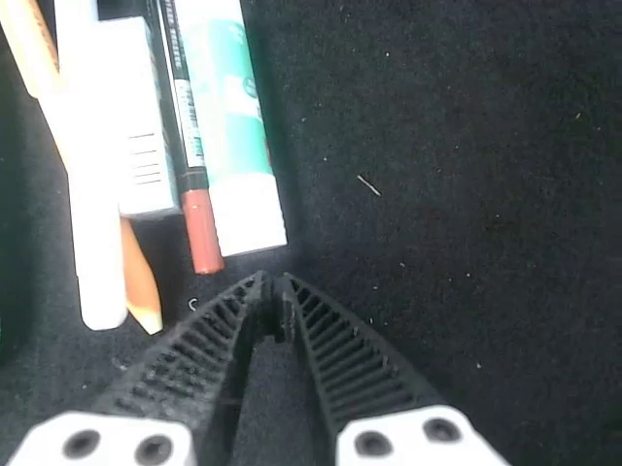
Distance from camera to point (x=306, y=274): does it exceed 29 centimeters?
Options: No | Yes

No

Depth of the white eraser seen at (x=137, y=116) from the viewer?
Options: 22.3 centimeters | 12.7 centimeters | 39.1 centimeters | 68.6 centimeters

12.7 centimeters

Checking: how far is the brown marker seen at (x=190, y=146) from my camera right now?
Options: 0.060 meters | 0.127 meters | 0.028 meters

0.127 meters

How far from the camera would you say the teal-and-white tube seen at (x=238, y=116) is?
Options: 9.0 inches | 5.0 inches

5.0 inches

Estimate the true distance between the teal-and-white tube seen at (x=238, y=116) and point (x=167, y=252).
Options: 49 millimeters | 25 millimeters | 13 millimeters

49 millimeters

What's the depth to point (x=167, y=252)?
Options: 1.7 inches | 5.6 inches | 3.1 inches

5.6 inches

